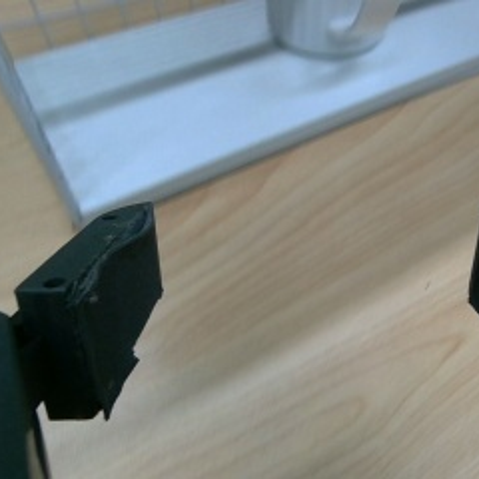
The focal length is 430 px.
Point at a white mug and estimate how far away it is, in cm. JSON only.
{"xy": [332, 28], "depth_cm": 26.1}
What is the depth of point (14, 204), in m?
0.217
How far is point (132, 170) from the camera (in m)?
0.215
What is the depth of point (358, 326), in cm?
17.9
